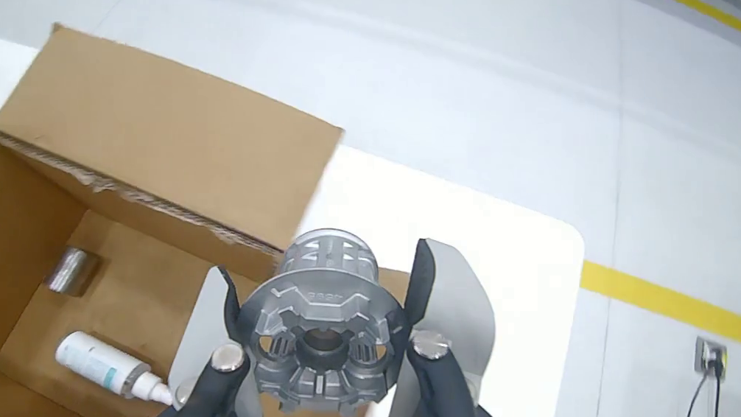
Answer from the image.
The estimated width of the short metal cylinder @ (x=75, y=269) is 0.039 metres.
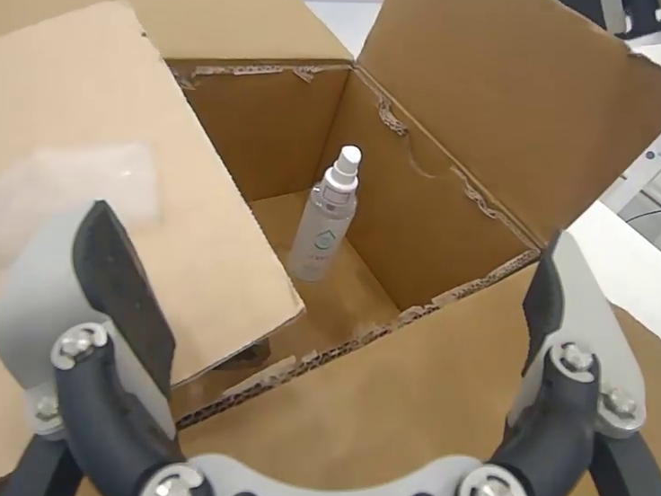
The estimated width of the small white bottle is 0.036 metres.
